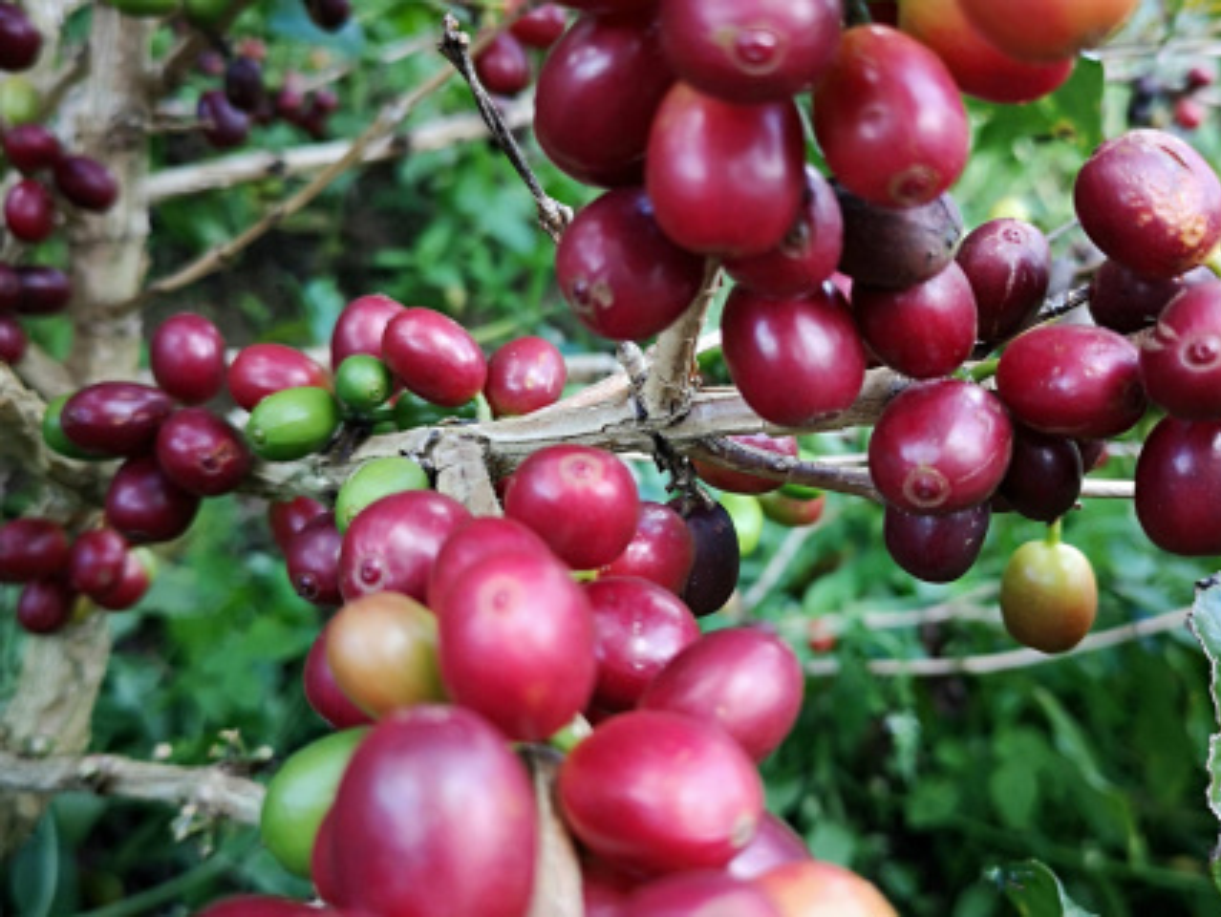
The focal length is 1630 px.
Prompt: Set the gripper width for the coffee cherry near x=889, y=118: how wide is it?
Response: about 1.4 centimetres

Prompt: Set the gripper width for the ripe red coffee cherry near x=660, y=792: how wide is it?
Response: about 1.5 centimetres

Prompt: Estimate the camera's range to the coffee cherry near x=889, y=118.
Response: about 12.2 centimetres

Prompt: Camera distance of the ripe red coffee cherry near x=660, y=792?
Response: about 11.4 centimetres

